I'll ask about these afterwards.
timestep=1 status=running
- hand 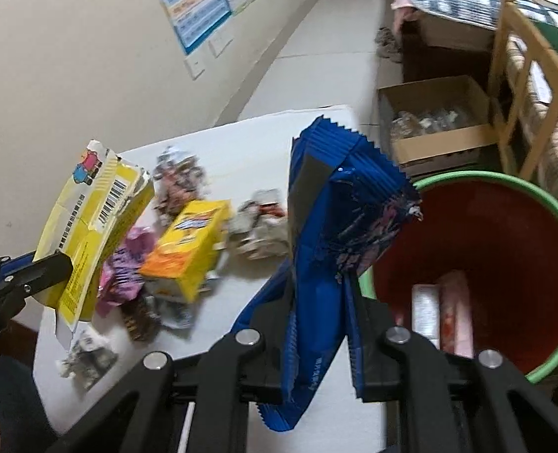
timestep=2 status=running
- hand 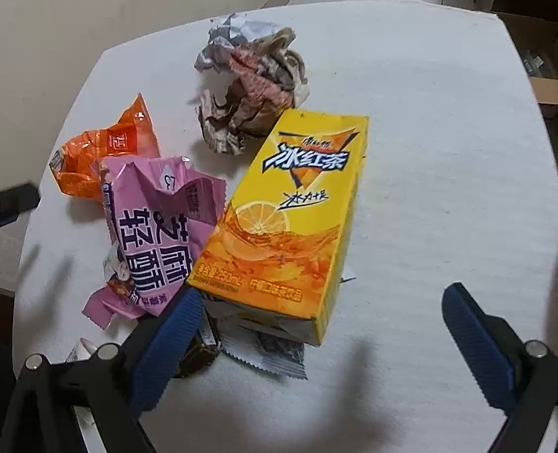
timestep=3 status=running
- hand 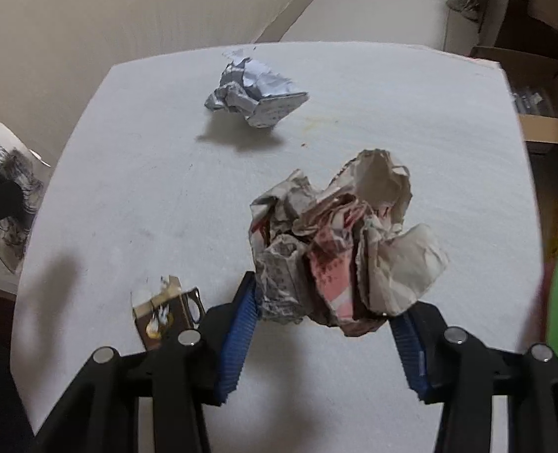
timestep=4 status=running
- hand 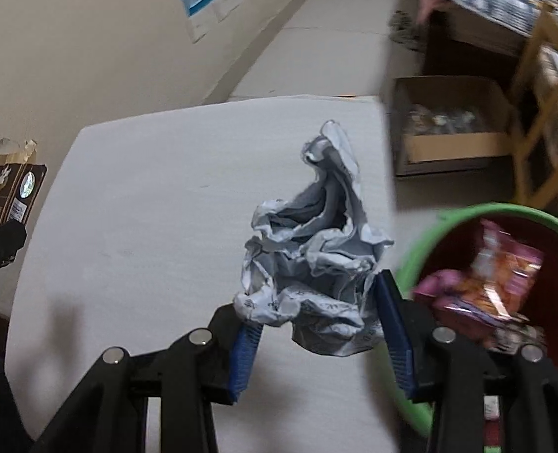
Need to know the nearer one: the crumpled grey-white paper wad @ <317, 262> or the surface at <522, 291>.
the crumpled grey-white paper wad @ <317, 262>
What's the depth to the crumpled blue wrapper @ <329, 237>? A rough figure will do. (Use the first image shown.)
86 mm
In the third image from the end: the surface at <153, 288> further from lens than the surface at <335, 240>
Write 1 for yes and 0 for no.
1
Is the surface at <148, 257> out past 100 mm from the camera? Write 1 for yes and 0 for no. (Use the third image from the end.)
1
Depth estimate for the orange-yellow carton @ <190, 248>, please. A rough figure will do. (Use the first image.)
305 mm
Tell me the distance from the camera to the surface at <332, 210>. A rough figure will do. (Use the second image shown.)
135 mm
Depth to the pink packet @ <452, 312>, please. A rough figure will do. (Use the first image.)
393 mm
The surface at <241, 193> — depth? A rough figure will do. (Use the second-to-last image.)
253 mm
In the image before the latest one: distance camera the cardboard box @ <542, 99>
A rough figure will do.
522 mm
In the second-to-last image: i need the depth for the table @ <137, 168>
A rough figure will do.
291 mm
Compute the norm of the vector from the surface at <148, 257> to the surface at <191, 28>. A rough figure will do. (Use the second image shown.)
307 mm
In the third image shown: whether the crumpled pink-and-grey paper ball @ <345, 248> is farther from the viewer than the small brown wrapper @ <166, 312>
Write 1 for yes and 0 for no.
0
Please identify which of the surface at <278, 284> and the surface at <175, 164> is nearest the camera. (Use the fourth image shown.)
the surface at <278, 284>
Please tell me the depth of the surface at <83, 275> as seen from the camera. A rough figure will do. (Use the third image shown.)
263 mm
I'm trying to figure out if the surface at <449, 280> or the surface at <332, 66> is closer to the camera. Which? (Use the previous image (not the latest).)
the surface at <449, 280>
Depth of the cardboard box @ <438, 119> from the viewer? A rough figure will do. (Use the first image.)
773 mm
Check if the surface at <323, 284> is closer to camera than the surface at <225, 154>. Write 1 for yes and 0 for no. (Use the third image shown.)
1
